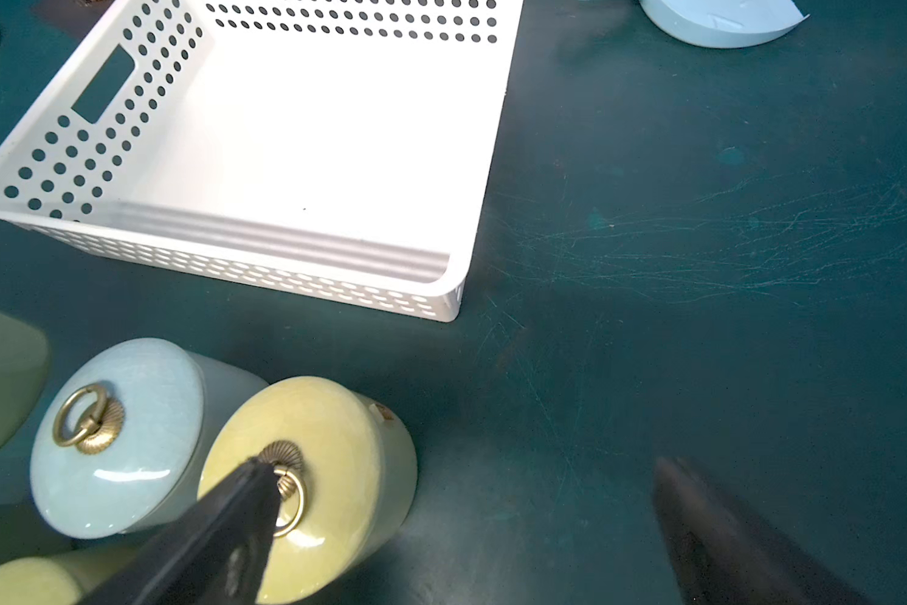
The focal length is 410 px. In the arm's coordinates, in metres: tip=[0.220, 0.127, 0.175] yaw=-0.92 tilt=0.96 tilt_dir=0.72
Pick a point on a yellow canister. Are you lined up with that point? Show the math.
Yellow canister: pixel (354, 459)
Where the gripper would land, going straight down: (489, 494)
Gap right in the picture ≈ -0.055 m
Gap up in the picture ≈ 0.013 m
Picture right, in the arm's axes = (cos(yaw), sin(yaw)) = (cos(-0.92), sin(-0.92)) = (0.606, -0.796)
Picture up, in the arm's axes = (-sin(yaw), cos(yaw)) = (0.796, 0.606)
Move = gap right × picture right + gap up × picture up = -0.055 × (0.606, -0.796) + 0.013 × (0.796, 0.606) = (-0.023, 0.052) m
New position = tip + move = (0.220, 0.127) + (-0.023, 0.052) = (0.197, 0.179) m
Distance to move = √((-0.023)² + 0.052²) = 0.057 m
Lined up (within 0.02 m)? 0.057 ≥ 0.02, so no
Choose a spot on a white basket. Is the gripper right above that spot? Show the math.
White basket: pixel (281, 158)
Where the gripper would land, going straight down: (489, 494)
Gap right in the picture ≈ -0.176 m
Gap up in the picture ≈ 0.247 m
Picture right, in the arm's axes = (cos(yaw), sin(yaw)) = (cos(-0.92), sin(-0.92)) = (0.606, -0.796)
Picture up, in the arm's axes = (-sin(yaw), cos(yaw)) = (0.796, 0.606)
Move = gap right × picture right + gap up × picture up = -0.176 × (0.606, -0.796) + 0.247 × (0.796, 0.606) = (0.090, 0.290) m
New position = tip + move = (0.220, 0.127) + (0.090, 0.290) = (0.310, 0.417) m
Distance to move = √(0.090² + 0.290²) = 0.304 m
Lined up (within 0.02 m)? 0.304 ≥ 0.02, so no
